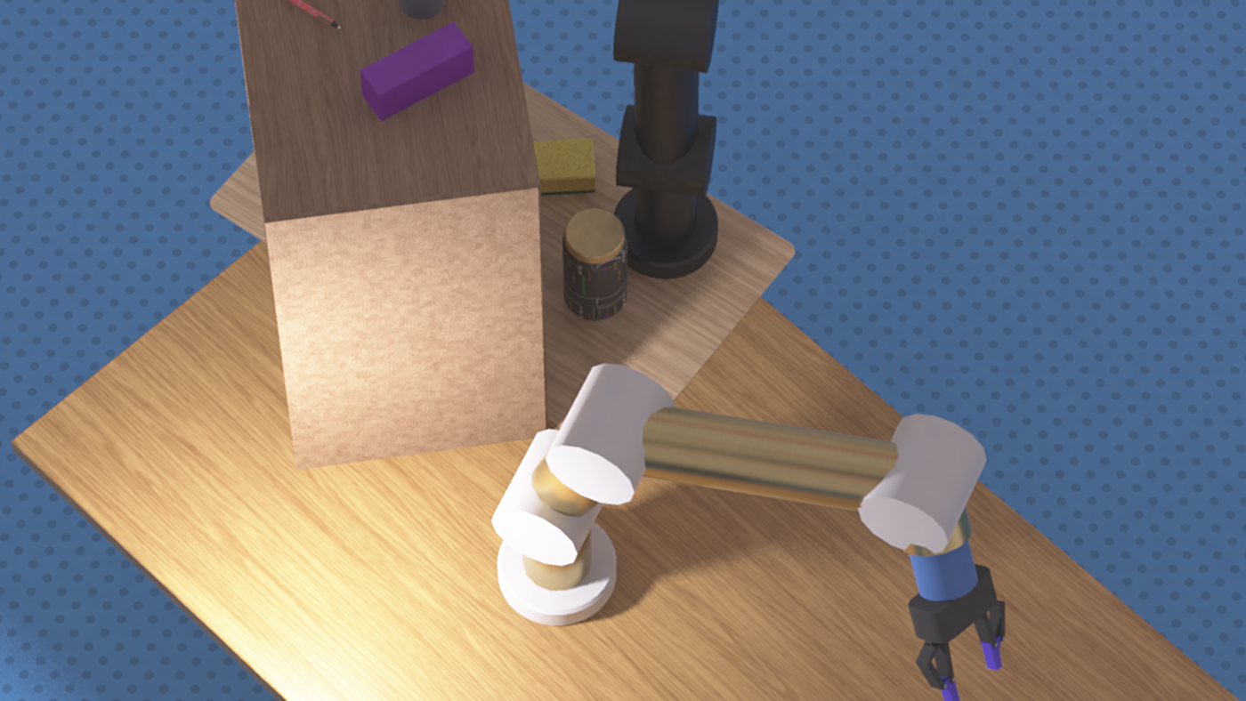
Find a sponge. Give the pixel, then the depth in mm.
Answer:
(565, 166), 5635 mm

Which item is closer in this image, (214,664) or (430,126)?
(430,126)

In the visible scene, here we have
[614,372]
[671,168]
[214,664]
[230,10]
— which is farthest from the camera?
[230,10]

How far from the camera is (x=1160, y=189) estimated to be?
6.456 metres

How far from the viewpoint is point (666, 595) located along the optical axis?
5.363m

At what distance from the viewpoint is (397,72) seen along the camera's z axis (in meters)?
5.014

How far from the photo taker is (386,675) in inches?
208.97

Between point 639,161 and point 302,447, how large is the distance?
53.5 centimetres

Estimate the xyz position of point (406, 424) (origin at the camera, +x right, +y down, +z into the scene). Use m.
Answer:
(-0.262, 0.090, 5.399)

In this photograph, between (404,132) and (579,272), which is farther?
(579,272)

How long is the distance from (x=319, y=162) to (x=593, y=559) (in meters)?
0.645

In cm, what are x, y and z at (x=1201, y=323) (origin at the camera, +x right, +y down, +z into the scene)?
(82.0, -3.8, 634.0)

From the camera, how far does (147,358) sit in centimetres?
553.5

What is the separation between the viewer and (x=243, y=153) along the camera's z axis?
21.294 ft

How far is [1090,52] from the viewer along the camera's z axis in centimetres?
658.1

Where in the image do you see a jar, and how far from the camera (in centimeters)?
(594, 264), 544.9 centimeters

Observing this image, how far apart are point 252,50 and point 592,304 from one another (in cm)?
64.1

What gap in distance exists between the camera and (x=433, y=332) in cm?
522.7

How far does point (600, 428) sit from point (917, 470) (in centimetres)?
35.6
